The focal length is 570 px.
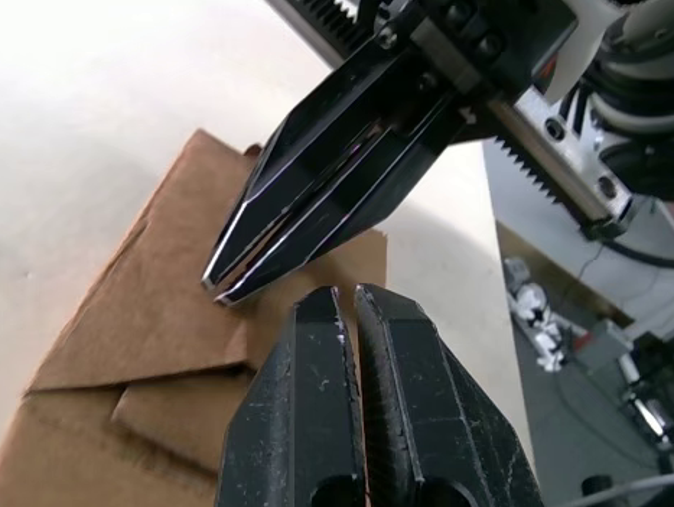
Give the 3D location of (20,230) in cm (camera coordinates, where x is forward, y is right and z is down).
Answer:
(16.6, -9.6, -0.7)

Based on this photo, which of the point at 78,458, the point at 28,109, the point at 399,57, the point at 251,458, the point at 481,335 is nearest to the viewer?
the point at 251,458

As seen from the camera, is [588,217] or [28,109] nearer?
[588,217]

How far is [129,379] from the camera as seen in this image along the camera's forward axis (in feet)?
0.325

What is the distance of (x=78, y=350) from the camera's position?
9.9 cm

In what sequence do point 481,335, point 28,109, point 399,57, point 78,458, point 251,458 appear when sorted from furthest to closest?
point 481,335 → point 28,109 → point 399,57 → point 78,458 → point 251,458

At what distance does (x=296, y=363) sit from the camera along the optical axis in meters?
0.069

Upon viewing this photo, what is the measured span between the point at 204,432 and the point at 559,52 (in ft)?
0.406

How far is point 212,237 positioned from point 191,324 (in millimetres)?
23

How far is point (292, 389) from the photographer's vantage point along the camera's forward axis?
6.7cm

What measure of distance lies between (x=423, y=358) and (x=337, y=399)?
0.042 ft

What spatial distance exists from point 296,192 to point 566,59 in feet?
0.269

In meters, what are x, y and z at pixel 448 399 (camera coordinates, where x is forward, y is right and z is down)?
(0.066, 0.013, 0.017)

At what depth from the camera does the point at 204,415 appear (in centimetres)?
10.3

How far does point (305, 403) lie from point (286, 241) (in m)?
0.057

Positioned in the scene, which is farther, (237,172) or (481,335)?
(481,335)

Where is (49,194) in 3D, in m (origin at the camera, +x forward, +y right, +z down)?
(0.181, -0.095, -0.020)

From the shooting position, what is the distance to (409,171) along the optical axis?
13.2cm

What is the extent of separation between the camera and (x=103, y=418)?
3.81 inches

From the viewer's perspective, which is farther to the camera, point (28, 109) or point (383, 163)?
point (28, 109)

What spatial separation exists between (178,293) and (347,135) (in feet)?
0.166

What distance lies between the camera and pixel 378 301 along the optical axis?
84mm

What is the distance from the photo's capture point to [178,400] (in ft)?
0.335
